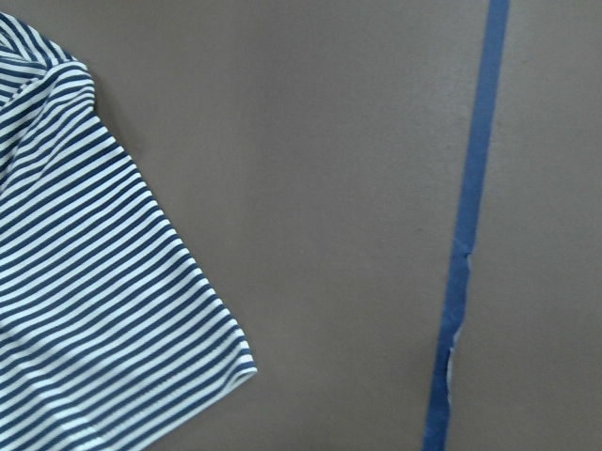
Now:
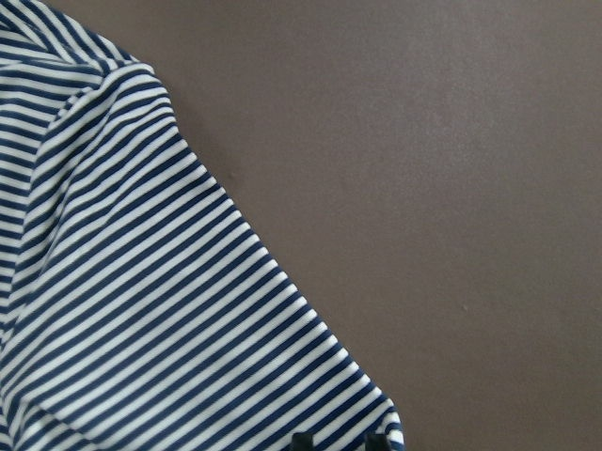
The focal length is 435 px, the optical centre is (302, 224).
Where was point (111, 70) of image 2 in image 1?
[53, 66]
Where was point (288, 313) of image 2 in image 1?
[166, 250]
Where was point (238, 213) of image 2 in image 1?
[138, 174]
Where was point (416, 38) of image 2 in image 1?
[285, 45]
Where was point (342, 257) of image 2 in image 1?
[213, 210]
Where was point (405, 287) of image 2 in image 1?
[257, 234]
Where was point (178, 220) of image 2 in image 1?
[92, 177]
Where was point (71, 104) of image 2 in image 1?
[21, 90]
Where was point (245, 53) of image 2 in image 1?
[156, 54]
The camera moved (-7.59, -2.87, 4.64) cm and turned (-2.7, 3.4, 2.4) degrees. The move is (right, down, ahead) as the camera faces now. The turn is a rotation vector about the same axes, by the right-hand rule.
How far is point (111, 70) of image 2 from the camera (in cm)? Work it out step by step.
Match in image 1: (53, 66)
Lens distortion: small
With the camera's turn undone = (53, 66) rotated by (2.7, -3.4, -2.4) degrees = (5, 48)
Shift in x = 5 − 111 = -106 px
Pixels from centre = 5 − 302 = -297 px
Depth = (focal length × move right − pixels from centre × move ahead) / shift = (435 × (-7.59) − (-297) × 4.64) / (-106) = (-3301.65 − (-1378.08)) / (-106) = -1923.57 / (-106) = 18.1 cm
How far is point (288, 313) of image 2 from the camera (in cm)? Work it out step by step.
Match in image 1: (166, 250)
Lens distortion: small
With the camera's turn undone = (166, 250) rotated by (2.7, -3.4, -2.4) degrees = (138, 236)
Shift in x = 138 − 288 = -150 px
Pixels from centre = 138 − 302 = -164 px
Depth = (focal length × move right − pixels from centre × move ahead) / shift = (435 × (-7.59) − (-164) × 4.64) / (-150) = (-3301.65 − (-760.96)) / (-150) = -2540.69 / (-150) = 16.9 cm
